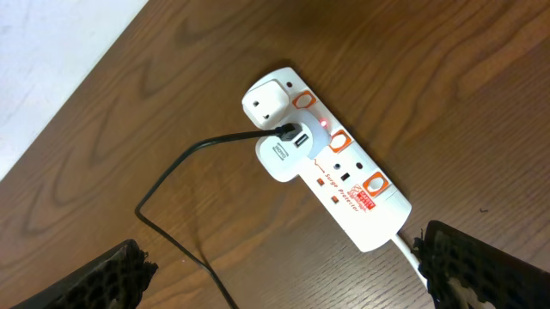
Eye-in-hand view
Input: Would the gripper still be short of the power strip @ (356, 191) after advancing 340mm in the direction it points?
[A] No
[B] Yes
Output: A
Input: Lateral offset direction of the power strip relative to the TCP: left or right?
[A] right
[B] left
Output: A
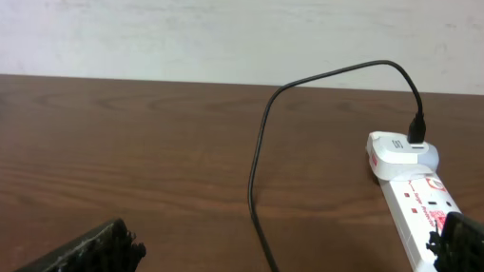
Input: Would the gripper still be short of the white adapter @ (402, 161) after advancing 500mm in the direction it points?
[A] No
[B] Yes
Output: A
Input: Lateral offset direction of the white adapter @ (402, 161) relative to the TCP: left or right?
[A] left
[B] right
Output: B
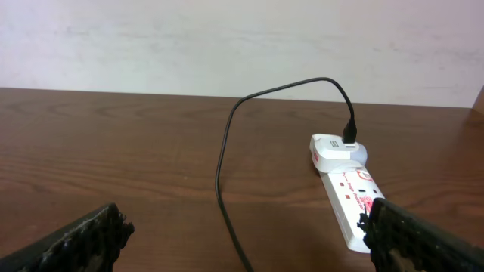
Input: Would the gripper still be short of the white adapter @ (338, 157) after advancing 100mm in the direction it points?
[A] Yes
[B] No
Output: A
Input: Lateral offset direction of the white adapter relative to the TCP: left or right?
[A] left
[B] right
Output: B
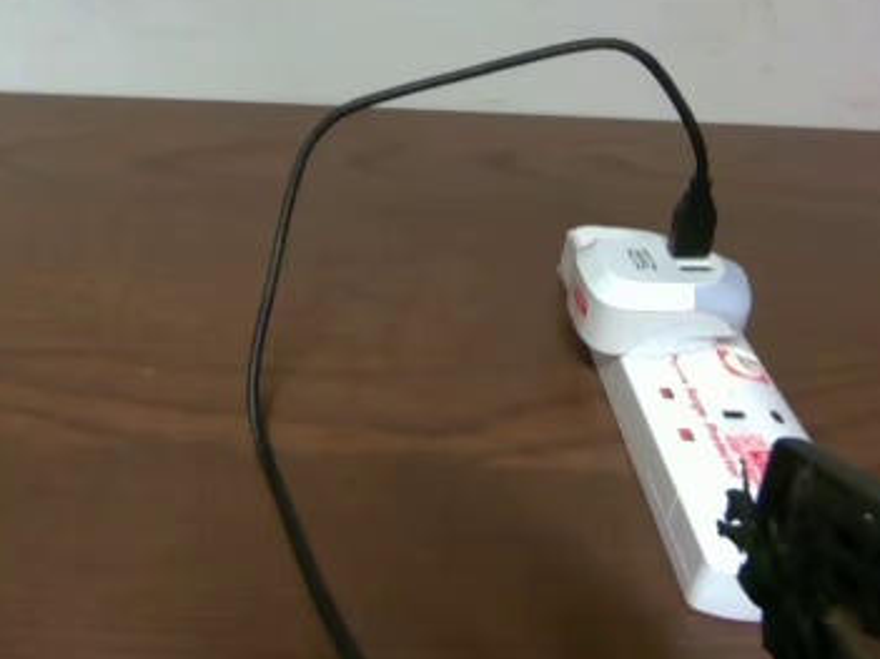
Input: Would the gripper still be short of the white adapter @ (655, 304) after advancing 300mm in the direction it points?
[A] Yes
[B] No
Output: B
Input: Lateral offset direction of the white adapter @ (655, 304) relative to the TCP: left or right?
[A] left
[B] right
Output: B
